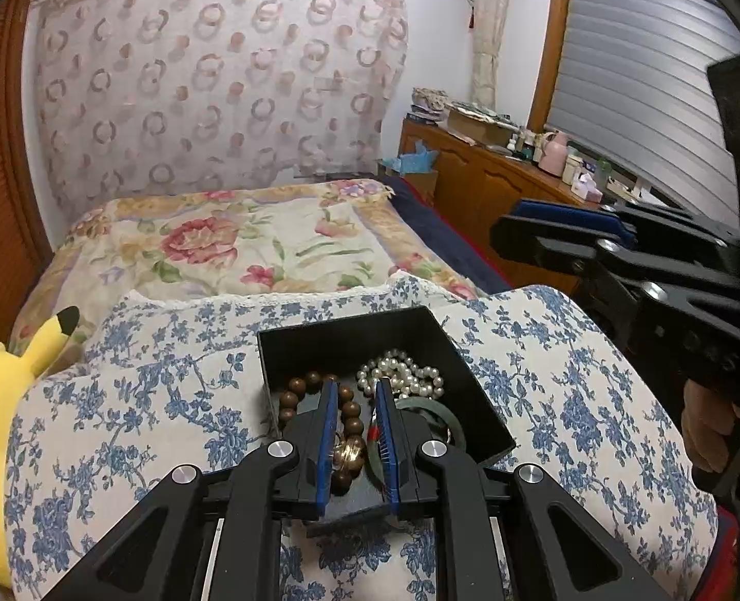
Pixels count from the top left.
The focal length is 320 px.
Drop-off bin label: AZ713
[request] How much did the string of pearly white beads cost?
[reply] Can't tell from the photo.
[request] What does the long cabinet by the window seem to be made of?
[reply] It seems to be made of brown wood.
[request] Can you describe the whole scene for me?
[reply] This is a bedroom with a flowery bed, a patterned curtain behind it and a cluttered cabinet beside a window with blinds. In front, a black open box holding beads and bangles sits on a white cloth with blue flowers. Dark gripper jaws reach in from the bottom, and another dark gripper-like device is held by a hand on the right.
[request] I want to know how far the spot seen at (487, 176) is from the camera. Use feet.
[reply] Approx. 4.8 ft
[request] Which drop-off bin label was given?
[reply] The drop-off bin label is AZ713.
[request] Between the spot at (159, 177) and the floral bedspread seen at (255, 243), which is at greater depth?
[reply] The spot at (159, 177)
